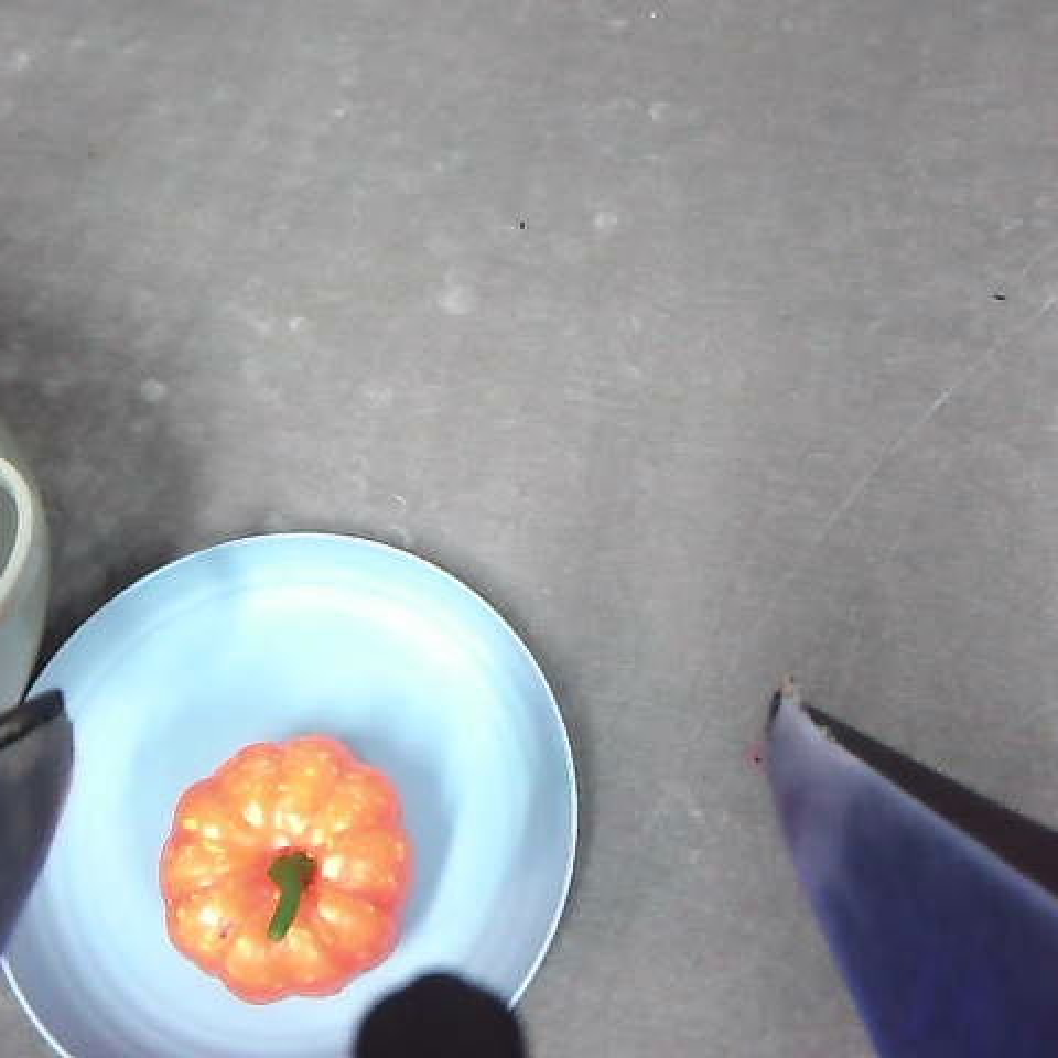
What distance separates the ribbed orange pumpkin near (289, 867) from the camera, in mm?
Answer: 295mm
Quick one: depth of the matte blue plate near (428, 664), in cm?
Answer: 38.0cm
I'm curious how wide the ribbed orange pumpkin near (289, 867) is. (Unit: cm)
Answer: 7.5cm
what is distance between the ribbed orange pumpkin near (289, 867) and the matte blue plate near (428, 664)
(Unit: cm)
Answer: 10.6cm
